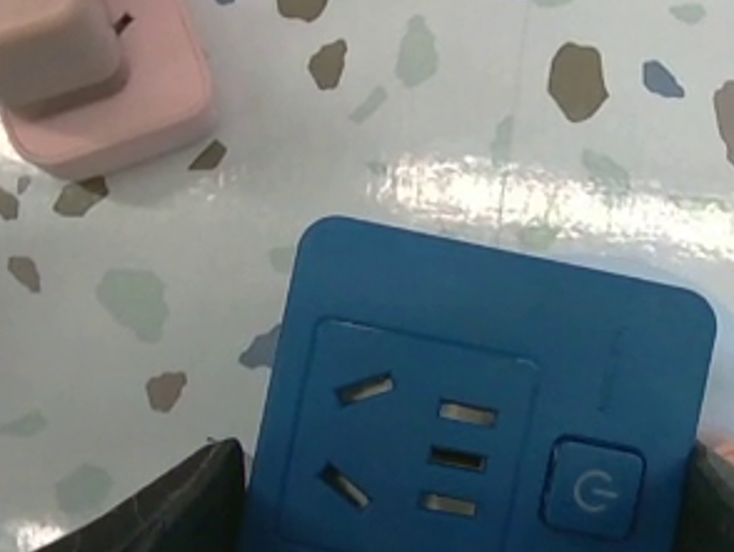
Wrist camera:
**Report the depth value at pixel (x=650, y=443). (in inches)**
roughly 5.1 in

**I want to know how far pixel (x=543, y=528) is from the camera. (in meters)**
roughly 0.129 m

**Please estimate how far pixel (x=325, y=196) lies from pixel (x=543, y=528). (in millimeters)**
roughly 130 mm

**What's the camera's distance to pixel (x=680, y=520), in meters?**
roughly 0.130 m

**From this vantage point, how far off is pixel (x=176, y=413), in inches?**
roughly 9.6 in

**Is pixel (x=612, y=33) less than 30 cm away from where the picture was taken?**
yes

